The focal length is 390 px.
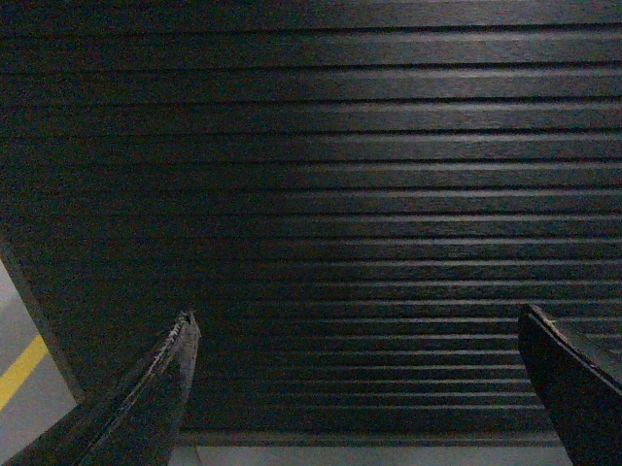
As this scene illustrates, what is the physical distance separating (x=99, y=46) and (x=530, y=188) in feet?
1.064

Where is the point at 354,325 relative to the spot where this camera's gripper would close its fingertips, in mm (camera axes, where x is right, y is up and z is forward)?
(24, -57, 274)

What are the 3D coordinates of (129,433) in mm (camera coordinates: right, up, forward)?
(-34, -35, 70)

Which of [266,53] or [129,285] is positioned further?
[129,285]

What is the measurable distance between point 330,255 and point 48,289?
0.847 feet

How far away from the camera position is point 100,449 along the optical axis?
0.063 m

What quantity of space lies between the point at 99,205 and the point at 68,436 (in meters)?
0.292

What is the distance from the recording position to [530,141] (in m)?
0.288

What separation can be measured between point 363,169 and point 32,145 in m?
0.248

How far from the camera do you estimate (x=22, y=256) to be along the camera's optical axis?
0.337 m

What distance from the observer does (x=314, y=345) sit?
386 millimetres

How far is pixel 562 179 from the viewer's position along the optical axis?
0.980ft

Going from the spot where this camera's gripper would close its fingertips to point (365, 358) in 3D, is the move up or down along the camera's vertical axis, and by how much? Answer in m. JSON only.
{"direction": "down", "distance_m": 0.096}

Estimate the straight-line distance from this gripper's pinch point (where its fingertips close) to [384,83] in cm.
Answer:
21.5

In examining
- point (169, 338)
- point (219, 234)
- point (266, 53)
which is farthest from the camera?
point (219, 234)

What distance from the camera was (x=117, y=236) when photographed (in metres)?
0.328

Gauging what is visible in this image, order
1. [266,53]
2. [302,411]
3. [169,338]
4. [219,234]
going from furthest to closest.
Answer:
[302,411] > [219,234] > [266,53] > [169,338]

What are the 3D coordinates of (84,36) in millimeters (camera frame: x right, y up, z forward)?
(-153, 134, 253)

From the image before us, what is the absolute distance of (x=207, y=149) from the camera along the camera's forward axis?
0.290m

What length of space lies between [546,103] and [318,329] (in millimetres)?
264

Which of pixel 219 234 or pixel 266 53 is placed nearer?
pixel 266 53

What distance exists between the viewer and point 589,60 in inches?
10.13

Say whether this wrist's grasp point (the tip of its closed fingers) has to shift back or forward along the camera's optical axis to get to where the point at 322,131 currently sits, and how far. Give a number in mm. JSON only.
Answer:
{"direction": "forward", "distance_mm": 183}

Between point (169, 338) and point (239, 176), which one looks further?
point (239, 176)

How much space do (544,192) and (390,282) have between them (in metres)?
0.143

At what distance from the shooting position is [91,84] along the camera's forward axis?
0.268m

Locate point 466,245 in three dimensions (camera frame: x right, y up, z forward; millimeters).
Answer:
(124, -3, 331)
